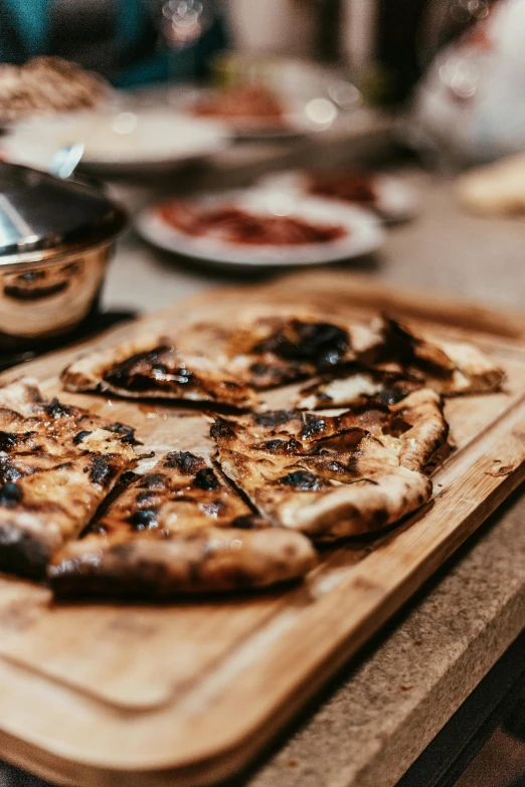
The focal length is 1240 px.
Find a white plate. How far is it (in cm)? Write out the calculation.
Location: (269, 253)
Opposite edges: (140, 231), (381, 231)
Span in the image = 381 - 140 = 241 px
Physical span ≈ 21.0 cm
Distance from the camera = focal length × physical span / span in the image = 1240 × 21.0 / 241 = 108.0 cm
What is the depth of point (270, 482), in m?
0.641
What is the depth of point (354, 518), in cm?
61.2
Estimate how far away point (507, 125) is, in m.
1.429
